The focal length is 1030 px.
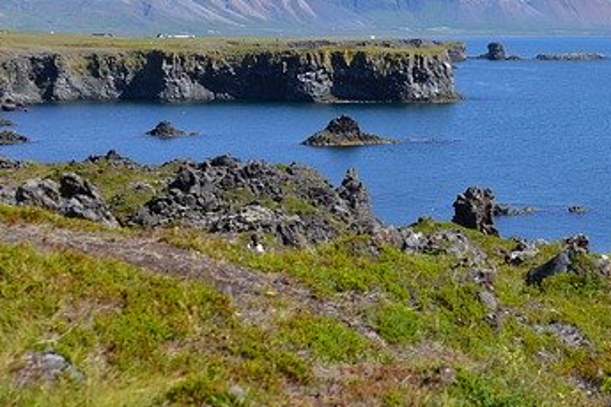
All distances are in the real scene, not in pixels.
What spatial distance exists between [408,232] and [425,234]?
2.03 m

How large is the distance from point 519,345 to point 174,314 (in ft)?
28.4

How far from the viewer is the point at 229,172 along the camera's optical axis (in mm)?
79924

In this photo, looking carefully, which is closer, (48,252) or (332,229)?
(48,252)

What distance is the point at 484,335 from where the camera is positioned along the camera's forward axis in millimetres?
23531

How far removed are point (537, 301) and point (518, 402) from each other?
1093cm

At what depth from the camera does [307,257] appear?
25471mm

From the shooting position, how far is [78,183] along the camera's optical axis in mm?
57933

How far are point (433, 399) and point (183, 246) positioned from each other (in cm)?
863

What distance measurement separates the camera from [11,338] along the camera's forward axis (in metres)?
17.0

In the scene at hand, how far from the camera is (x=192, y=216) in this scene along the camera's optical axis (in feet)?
214

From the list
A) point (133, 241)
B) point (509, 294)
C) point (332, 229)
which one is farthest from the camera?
point (332, 229)

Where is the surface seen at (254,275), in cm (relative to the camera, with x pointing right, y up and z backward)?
(-113, -161, -2315)

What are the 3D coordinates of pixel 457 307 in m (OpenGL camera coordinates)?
(3.67, -2.50, -24.54)

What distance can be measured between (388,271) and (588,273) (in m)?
10.2

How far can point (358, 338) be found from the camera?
20.2 m

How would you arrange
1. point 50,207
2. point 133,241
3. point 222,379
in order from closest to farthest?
point 222,379, point 133,241, point 50,207

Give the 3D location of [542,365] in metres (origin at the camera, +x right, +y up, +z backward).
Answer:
(5.38, -3.69, -22.94)

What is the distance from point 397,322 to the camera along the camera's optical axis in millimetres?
21919

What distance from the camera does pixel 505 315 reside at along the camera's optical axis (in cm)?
2564

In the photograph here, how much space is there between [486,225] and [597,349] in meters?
48.5

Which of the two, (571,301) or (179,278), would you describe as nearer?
(179,278)
